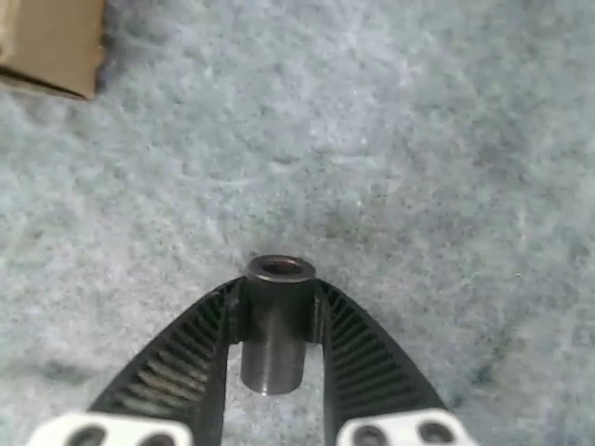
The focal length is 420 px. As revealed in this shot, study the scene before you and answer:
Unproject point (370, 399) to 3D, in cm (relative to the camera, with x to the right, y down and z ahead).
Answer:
(1.3, 3.5, 8.4)

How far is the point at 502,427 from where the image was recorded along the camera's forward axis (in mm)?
135

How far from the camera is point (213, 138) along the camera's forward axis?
0.12 m

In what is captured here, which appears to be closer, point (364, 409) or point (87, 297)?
point (364, 409)

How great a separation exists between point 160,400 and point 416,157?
0.09 m

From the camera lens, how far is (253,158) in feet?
0.41

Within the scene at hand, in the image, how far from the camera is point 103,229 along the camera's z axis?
126mm

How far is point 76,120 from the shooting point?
0.12 m

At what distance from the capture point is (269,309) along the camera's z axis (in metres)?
0.11

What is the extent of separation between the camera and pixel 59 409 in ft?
0.43

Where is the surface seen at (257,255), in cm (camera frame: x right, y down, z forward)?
(-1.5, 1.0, 12.8)

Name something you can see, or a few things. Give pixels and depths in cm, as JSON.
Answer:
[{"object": "dark sleeve", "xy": [272, 348], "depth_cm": 11.4}]

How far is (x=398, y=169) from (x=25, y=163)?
11.0cm

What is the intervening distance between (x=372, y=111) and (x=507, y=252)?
60 mm

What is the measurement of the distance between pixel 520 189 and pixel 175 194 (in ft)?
0.34

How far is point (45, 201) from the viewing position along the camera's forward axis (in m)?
0.12

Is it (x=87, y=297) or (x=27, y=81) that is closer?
(x=27, y=81)
